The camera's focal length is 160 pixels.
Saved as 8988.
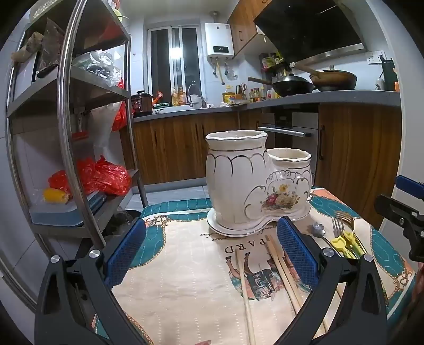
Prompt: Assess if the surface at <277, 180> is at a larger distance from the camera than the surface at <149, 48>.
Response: no

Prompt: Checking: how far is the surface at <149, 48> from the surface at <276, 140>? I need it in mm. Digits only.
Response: 2158

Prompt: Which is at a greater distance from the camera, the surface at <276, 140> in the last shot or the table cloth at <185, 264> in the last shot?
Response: surface at <276, 140> in the last shot

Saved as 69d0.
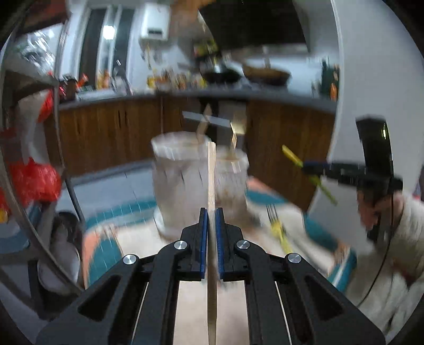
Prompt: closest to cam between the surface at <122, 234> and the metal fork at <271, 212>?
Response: surface at <122, 234>

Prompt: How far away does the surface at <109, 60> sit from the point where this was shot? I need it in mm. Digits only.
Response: 1376

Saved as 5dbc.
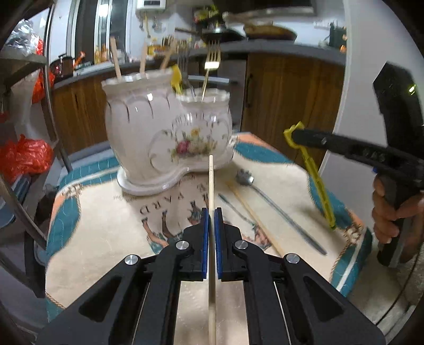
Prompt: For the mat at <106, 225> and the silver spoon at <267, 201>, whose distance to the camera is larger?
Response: silver spoon

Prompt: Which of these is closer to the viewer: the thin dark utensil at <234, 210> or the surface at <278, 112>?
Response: thin dark utensil at <234, 210>

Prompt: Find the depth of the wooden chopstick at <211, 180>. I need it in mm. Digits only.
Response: 152

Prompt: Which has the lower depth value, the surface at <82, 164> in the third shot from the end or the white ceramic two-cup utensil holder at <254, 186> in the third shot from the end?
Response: white ceramic two-cup utensil holder at <254, 186> in the third shot from the end

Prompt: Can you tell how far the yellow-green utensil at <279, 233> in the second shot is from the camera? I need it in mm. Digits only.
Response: 274

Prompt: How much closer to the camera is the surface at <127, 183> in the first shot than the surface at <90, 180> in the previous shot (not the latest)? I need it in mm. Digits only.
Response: 677

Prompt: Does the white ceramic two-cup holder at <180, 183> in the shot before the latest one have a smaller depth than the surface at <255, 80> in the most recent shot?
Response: yes

